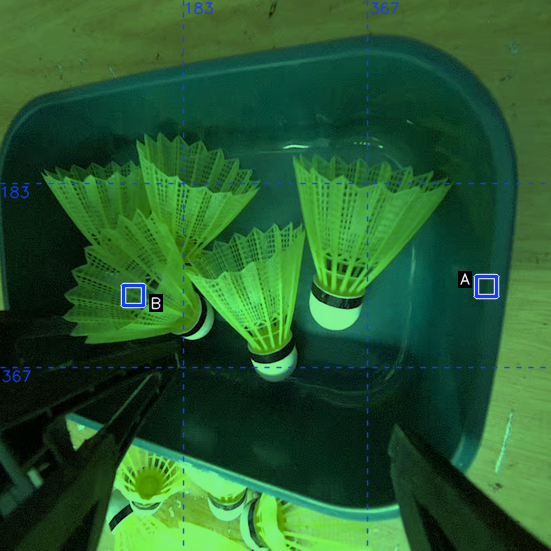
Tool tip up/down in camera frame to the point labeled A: up
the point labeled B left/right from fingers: left: 61 mm
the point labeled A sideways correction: right: 75 mm
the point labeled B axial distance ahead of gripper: 82 mm
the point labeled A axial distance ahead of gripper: 22 mm
